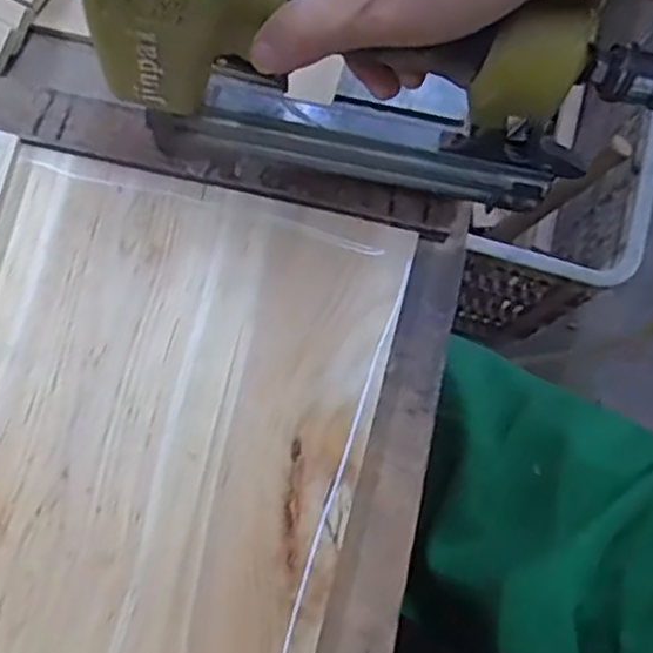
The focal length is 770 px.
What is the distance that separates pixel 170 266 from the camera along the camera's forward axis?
15.77 inches

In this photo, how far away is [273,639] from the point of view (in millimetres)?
359

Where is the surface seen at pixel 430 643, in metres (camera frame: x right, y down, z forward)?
(0.059, 0.184, 0.470)

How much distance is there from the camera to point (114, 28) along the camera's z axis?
28.3cm

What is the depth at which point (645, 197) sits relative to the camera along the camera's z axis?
0.840 meters

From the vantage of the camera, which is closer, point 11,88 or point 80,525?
point 80,525

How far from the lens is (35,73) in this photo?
422 millimetres

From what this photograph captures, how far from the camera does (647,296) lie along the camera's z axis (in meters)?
1.152

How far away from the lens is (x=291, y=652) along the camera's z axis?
35.9 cm

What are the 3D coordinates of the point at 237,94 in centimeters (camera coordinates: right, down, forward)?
(-4.3, -11.2, 36.6)

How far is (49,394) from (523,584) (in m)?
0.274

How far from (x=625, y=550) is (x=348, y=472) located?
19.0cm

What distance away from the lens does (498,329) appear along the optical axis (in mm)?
1078

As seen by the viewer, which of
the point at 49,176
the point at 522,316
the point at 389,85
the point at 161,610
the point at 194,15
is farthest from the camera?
the point at 522,316

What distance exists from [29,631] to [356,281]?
8.98 inches

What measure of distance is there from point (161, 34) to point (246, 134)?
10.0 cm

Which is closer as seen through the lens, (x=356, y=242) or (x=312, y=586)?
(x=312, y=586)

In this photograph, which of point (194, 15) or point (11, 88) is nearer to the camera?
point (194, 15)

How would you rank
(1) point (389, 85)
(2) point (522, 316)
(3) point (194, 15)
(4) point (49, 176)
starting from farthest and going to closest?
1. (2) point (522, 316)
2. (4) point (49, 176)
3. (1) point (389, 85)
4. (3) point (194, 15)

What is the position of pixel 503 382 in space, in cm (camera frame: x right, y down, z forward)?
(11.9, 3.7, 54.1)

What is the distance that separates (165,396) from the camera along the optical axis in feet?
1.249

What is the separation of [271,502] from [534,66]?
0.740ft

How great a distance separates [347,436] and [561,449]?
0.579 ft
